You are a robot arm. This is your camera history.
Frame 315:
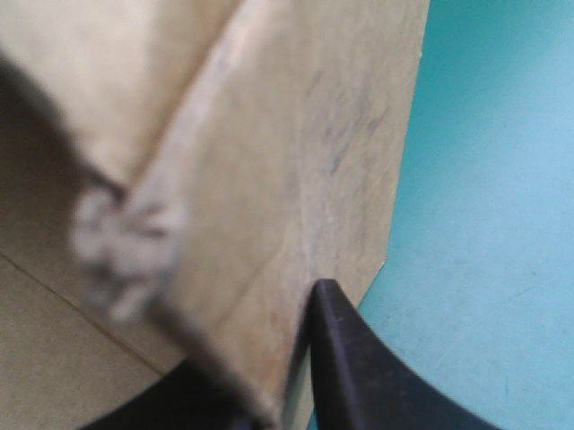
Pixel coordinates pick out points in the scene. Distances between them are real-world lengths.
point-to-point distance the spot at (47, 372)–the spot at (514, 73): 12 inches
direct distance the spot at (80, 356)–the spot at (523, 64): 12 inches
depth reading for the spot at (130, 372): 8 inches
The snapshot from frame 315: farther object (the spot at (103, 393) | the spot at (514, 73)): the spot at (514, 73)
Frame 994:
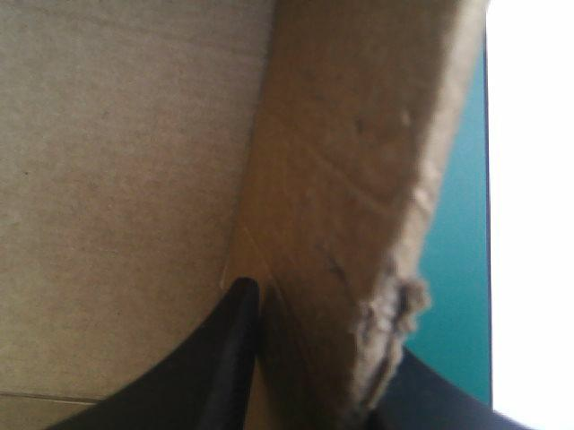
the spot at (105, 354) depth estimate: 7 inches
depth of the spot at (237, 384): 3 inches
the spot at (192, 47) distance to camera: 7 inches
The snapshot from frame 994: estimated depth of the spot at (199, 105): 7 inches
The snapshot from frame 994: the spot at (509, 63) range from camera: 8 inches
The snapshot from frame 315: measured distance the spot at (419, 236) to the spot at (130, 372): 6 inches
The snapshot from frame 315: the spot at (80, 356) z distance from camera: 8 inches
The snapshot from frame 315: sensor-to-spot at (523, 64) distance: 11 inches
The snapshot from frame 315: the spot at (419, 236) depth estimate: 9 inches
